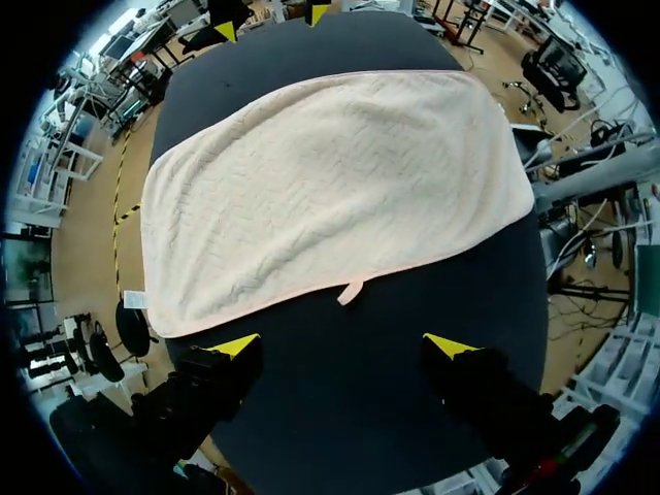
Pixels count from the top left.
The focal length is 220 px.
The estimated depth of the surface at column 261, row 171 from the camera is 26.6 centimeters.
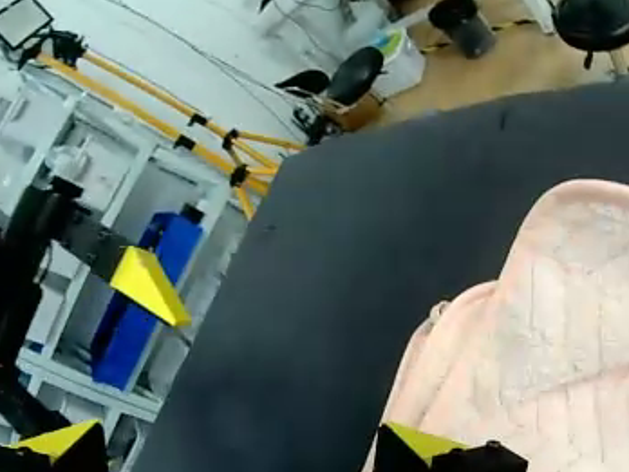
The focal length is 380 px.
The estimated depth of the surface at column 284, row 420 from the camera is 33.1 centimeters.
